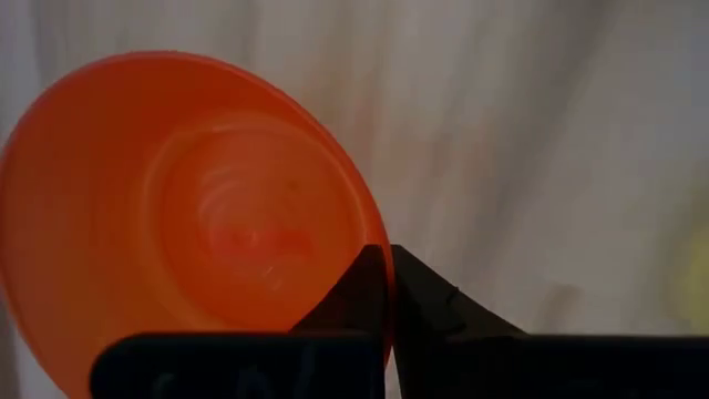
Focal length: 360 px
[INFO] point (352, 233) camera depth: 13 cm
[INFO] more remote of point (670, 307) and point (271, 303): point (670, 307)
[INFO] point-to-point distance point (213, 153)–point (281, 295): 6 cm
[INFO] point (281, 295) depth from viewpoint: 14 cm
[INFO] Euclidean point (352, 233)–point (271, 303): 4 cm
